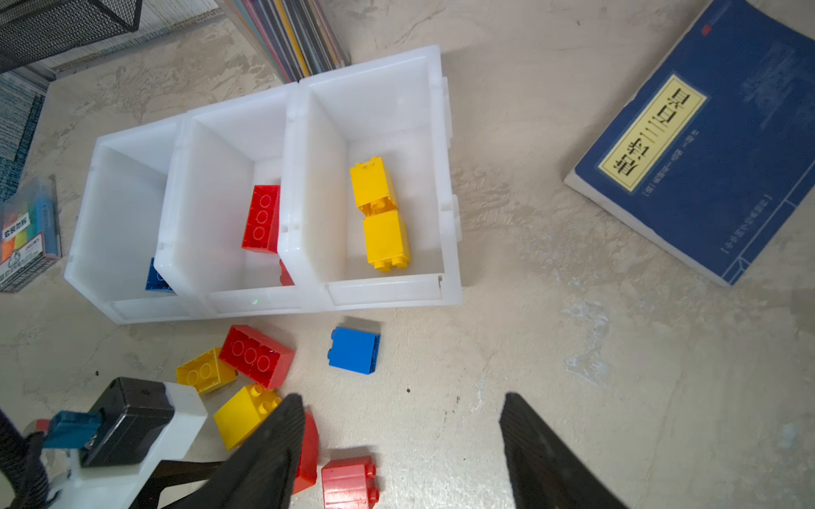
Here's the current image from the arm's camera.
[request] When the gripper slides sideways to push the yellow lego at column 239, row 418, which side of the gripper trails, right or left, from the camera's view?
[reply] right
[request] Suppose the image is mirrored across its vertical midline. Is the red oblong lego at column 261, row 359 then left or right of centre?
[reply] right
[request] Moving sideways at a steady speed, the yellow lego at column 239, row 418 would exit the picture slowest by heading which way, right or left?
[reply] right
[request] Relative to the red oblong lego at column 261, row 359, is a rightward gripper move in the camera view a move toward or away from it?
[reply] away from
